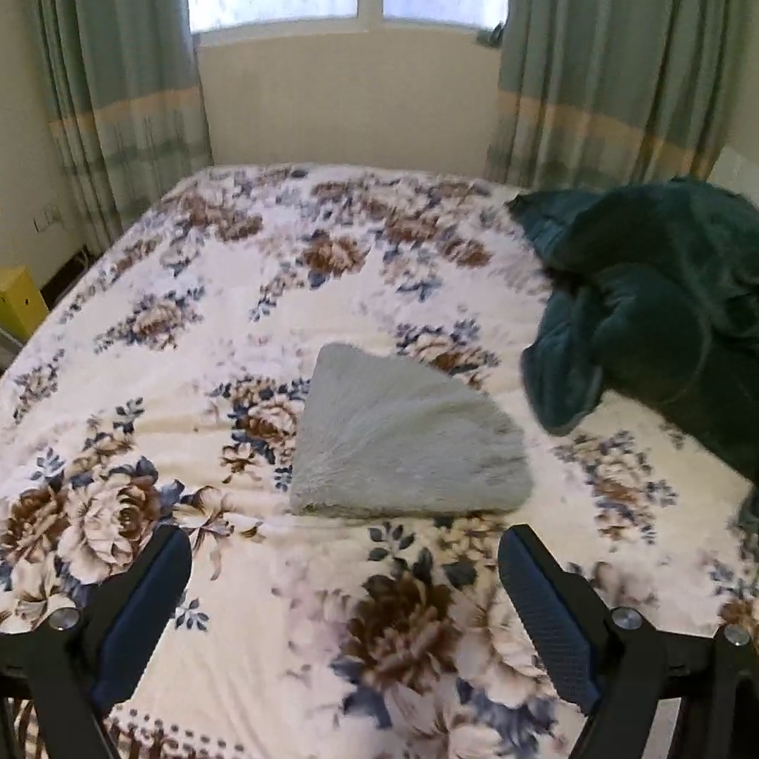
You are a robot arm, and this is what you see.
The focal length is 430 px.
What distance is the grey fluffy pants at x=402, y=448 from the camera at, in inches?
The range from the camera to the grey fluffy pants at x=402, y=448 is 22 inches.
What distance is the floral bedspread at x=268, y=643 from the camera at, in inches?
The range from the camera to the floral bedspread at x=268, y=643 is 18 inches.
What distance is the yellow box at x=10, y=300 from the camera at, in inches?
The range from the camera to the yellow box at x=10, y=300 is 52 inches.
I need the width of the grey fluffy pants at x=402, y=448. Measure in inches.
The grey fluffy pants at x=402, y=448 has a width of 13 inches.
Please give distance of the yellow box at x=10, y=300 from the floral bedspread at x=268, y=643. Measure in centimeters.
As the crow flies, the yellow box at x=10, y=300 to the floral bedspread at x=268, y=643 is 167 centimeters.
